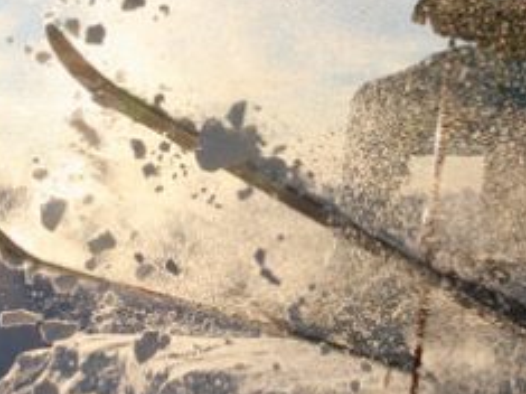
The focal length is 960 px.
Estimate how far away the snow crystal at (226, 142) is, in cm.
445.3
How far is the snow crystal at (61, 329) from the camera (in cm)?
541.0
